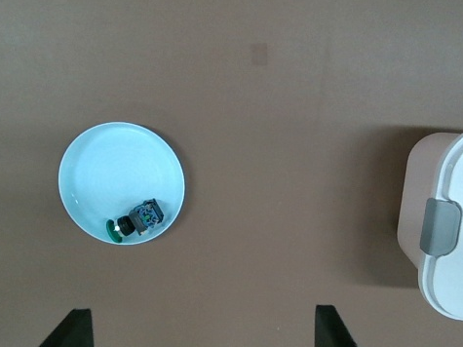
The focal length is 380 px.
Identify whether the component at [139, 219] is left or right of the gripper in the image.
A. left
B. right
A
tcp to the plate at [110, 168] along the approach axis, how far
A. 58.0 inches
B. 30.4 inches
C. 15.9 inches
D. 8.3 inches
C
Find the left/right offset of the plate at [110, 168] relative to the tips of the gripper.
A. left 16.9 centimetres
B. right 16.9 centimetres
A
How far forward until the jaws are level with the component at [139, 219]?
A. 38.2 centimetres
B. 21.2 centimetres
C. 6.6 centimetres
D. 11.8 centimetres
A
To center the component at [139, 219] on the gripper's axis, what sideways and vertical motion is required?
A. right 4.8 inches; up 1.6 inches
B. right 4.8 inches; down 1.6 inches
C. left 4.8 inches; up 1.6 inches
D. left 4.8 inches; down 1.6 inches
D
